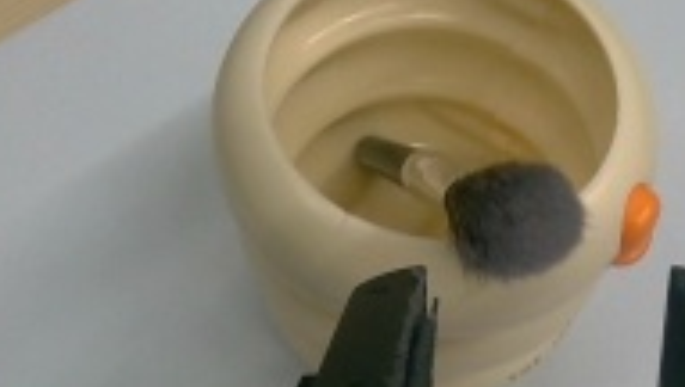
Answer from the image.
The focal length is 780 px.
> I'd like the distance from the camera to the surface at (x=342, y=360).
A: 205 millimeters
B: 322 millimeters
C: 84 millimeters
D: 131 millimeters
C
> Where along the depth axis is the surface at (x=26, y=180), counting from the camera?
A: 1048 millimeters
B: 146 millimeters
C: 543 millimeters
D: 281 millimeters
D
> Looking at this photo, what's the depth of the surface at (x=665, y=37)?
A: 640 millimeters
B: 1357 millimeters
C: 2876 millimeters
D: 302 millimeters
D
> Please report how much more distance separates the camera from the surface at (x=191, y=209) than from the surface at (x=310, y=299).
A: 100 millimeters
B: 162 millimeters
A
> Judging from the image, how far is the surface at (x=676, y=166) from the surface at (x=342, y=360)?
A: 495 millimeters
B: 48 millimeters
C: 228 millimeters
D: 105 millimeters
C
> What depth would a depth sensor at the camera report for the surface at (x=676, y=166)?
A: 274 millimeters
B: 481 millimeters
A
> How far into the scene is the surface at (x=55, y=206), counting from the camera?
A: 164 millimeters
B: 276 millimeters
B
